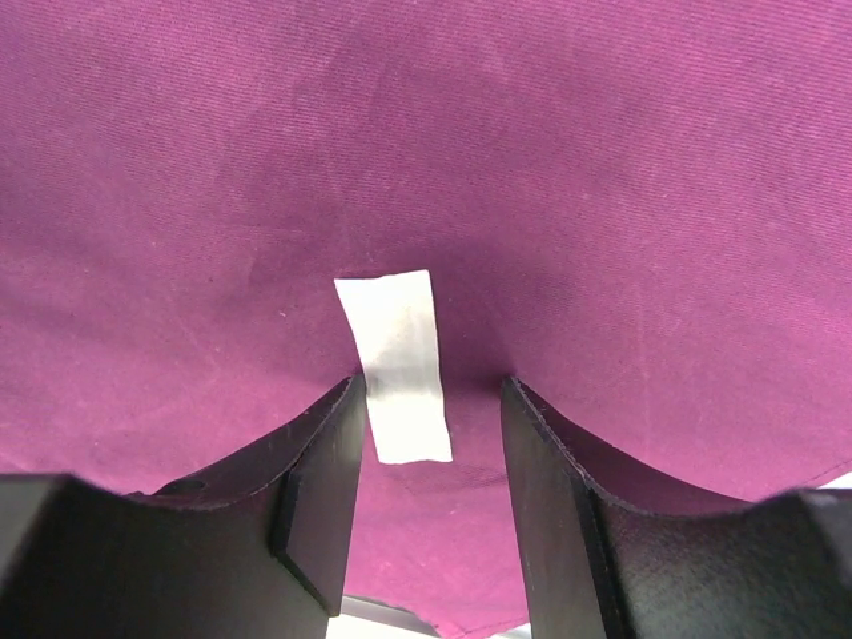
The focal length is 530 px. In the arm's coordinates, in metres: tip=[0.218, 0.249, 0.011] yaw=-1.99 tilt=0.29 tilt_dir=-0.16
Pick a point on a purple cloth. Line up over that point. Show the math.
Purple cloth: pixel (614, 179)
Going straight down, the gripper lands at: (432, 388)
Error right in the picture ≈ 0.039 m
Error up in the picture ≈ 0.062 m
Picture right, in the arm's axes = (cos(yaw), sin(yaw)) = (cos(-1.99), sin(-1.99)) = (-0.407, -0.913)
Picture up, in the arm's axes = (-sin(yaw), cos(yaw)) = (0.913, -0.407)
Move = error right × picture right + error up × picture up = 0.039 × (-0.407, -0.913) + 0.062 × (0.913, -0.407) = (0.041, -0.061) m
Goal = tip + move = (0.218, 0.249) + (0.041, -0.061) = (0.259, 0.188) m
Length of the move = √(0.041² + (-0.061)²) = 0.073 m
Lined up before the move (within 0.02 m)? 0.073 ≥ 0.02, so no
